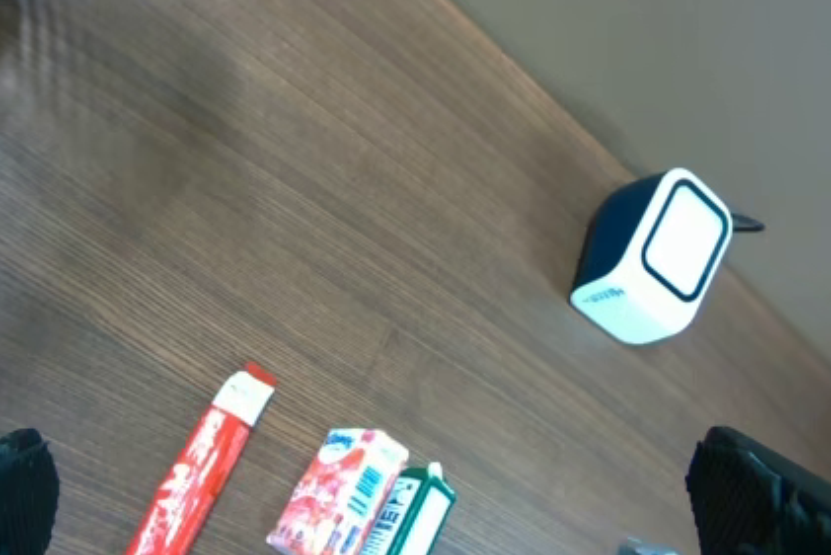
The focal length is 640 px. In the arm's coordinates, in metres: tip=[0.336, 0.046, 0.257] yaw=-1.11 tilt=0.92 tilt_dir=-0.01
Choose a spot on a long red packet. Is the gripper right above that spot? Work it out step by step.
Long red packet: at (198, 475)
Going straight down, the gripper lands at: (91, 454)
Gap right in the image ≈ 0.052 m
Gap up in the image ≈ -0.010 m
Image right, in the arm's axes = (cos(yaw), sin(yaw)) = (cos(-1.11), sin(-1.11)) = (0.445, -0.896)
Image up, in the arm's axes = (-sin(yaw), cos(yaw)) = (0.896, 0.445)
Move = gap right × image right + gap up × image up = 0.052 × (0.445, -0.896) + (-0.010) × (0.896, 0.445) = (0.014, -0.051) m
New position = tip + move = (0.336, 0.046) + (0.014, -0.051) = (0.350, -0.005) m
Distance to move = √(0.014² + (-0.051)²) = 0.053 m
Lined up (within 0.02 m)? 0.053 ≥ 0.02, so no
